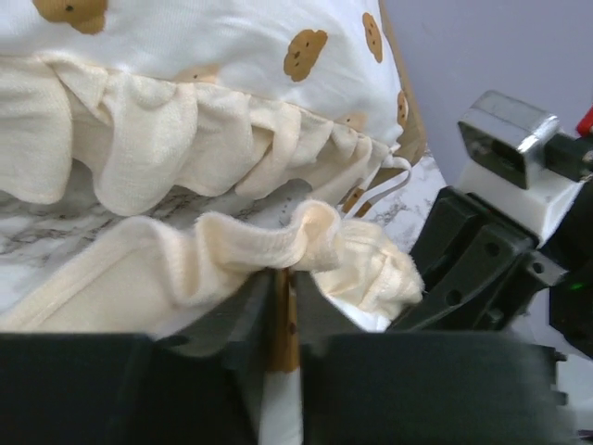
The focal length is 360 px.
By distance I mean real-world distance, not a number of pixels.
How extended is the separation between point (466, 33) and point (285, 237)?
660mm

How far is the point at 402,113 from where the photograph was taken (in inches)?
13.96

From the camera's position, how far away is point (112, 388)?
1.24 inches

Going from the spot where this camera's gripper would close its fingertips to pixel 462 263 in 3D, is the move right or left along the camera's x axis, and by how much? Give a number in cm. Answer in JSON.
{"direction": "right", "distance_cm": 9.7}

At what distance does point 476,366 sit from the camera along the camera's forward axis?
0.103 feet

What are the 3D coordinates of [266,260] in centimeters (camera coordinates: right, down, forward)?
(-1.2, 1.2, 13.1)

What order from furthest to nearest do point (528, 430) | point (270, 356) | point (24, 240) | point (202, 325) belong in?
point (24, 240)
point (270, 356)
point (202, 325)
point (528, 430)

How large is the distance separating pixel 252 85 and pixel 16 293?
0.227 m

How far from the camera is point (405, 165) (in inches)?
14.90

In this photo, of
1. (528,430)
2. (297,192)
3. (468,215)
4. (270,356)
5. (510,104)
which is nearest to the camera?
(528,430)

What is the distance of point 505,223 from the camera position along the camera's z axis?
19.7 centimetres

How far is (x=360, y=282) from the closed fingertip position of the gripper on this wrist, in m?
0.050

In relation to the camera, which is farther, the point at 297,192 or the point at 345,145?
the point at 297,192

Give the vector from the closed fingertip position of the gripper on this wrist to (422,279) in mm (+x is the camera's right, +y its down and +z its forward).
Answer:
(79, 12, 63)

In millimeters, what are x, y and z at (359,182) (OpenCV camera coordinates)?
(62, -46, 371)

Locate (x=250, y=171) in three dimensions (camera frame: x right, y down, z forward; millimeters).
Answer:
(-40, -45, 295)

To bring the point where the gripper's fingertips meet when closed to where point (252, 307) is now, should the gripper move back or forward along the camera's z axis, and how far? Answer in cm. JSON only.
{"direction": "back", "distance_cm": 5.1}

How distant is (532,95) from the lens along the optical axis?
1.893ft

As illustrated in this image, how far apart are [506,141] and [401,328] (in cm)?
11.0

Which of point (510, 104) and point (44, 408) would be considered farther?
point (510, 104)

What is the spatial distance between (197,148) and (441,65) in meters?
0.568

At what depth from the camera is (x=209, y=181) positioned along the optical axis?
283 mm

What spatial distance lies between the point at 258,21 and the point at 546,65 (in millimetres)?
539

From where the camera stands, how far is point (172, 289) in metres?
0.135

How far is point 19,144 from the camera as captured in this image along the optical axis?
0.207 m

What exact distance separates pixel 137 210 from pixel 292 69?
0.148m

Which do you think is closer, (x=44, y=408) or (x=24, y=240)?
(x=44, y=408)
